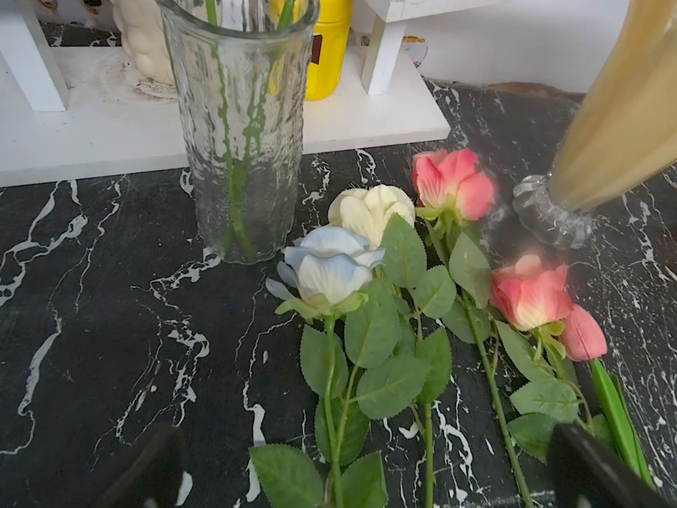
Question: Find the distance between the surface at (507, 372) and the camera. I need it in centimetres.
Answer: 32.1 cm, roughly.

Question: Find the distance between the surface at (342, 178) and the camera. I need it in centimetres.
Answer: 39.6 cm, roughly.

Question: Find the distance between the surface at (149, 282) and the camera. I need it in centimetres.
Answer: 31.2 cm, roughly.

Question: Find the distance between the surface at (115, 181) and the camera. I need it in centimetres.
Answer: 35.0 cm, roughly.

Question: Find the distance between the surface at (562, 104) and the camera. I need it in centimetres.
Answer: 52.6 cm, roughly.

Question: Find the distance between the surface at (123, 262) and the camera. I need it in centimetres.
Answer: 31.6 cm, roughly.

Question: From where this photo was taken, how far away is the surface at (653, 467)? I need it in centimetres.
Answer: I'd say 30.1 cm.

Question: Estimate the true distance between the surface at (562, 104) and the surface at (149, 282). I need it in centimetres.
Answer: 56.3 cm

